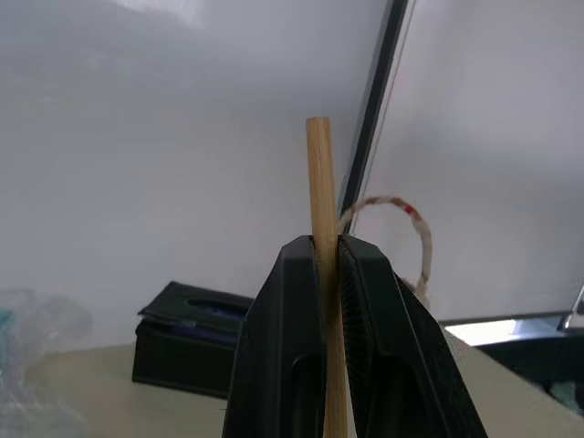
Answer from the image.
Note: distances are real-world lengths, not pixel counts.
direct distance point x=368, y=75–point x=326, y=242 = 72.6 cm
point x=3, y=338 to point x=298, y=261 straight line = 44.1 cm
depth of point x=475, y=32 = 76.4 cm
